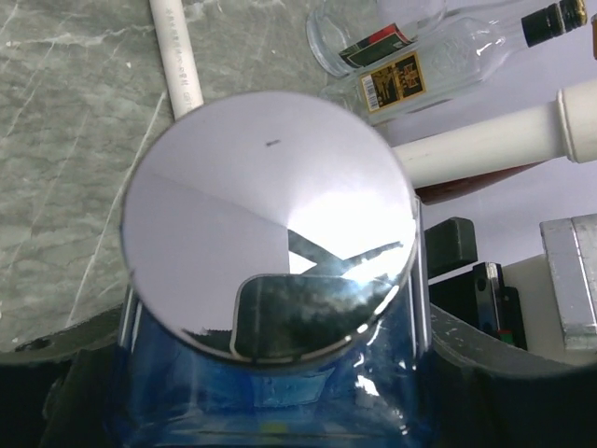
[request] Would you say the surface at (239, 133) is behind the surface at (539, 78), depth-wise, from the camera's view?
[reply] No.
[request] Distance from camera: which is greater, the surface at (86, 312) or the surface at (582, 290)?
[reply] The surface at (86, 312) is the more distant one.
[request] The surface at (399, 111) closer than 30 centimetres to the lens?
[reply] No.
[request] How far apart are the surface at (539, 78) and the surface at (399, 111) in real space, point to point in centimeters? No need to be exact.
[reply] It's about 27 centimetres.
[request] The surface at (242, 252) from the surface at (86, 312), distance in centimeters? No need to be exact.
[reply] ~24 centimetres
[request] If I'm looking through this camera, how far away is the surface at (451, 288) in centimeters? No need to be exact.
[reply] Roughly 21 centimetres from the viewpoint.
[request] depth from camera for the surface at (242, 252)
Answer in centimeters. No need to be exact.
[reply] 7 centimetres from the camera.
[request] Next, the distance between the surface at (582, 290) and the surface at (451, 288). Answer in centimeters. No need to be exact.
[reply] About 9 centimetres apart.
